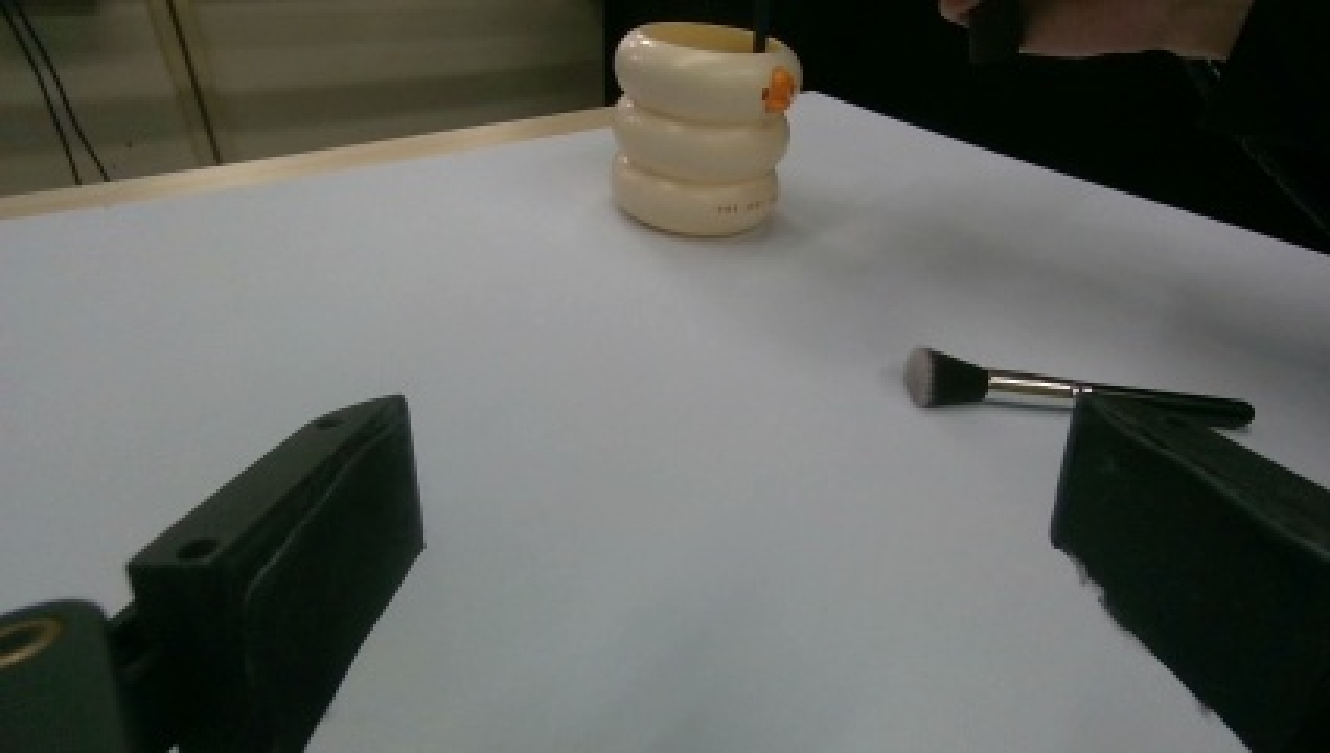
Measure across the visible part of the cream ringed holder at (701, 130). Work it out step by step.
Actual size: about 9.7 cm
Edges: (611, 120), (789, 139)
Apparent size = sqrt((789 - 611)^2 + (139 - 120)^2) = 179 px
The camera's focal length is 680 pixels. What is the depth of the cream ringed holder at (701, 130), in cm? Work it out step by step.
Distance from the camera = focal length * actual size / apparent size = 680 * 9.7 / 179 = 36.8 cm
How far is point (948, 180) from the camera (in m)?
0.519
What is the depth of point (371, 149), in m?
0.512
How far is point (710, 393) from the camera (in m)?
0.272
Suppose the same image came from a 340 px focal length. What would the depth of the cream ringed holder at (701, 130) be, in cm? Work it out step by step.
Distance from the camera = focal length * actual size / apparent size = 340 * 9.7 / 179 = 18.4 cm
